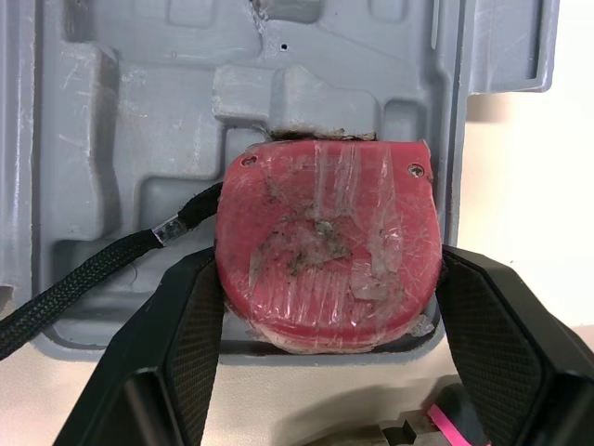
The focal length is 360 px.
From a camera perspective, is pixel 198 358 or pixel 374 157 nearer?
pixel 198 358

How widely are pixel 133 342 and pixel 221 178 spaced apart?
58 millimetres

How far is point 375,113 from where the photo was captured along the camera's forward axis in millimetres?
104

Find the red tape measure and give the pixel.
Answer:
(325, 250)

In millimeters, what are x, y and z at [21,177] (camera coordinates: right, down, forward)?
(-74, -13, 96)

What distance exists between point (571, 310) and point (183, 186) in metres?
0.15

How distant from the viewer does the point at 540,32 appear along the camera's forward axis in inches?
3.95

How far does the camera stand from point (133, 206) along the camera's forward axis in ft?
0.34

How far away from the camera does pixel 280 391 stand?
123 millimetres

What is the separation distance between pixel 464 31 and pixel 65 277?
134 millimetres

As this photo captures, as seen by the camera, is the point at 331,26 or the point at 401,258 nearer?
the point at 401,258

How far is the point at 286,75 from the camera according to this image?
0.10 meters

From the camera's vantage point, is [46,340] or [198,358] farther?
[46,340]

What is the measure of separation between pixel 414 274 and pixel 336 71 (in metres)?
0.06

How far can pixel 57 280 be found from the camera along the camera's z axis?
10.1 cm

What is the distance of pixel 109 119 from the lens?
0.10 m

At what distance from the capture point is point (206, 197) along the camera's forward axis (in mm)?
106

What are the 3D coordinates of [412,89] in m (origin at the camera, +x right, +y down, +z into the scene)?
(0.036, -0.042, 0.110)
